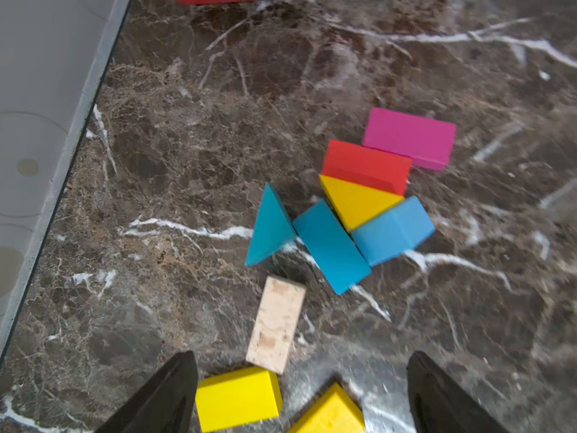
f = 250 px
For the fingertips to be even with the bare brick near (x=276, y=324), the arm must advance 7 centimeters.
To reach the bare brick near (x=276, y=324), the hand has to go left.
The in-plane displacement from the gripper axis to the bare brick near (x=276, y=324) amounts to 2 centimeters left and 5 centimeters down.
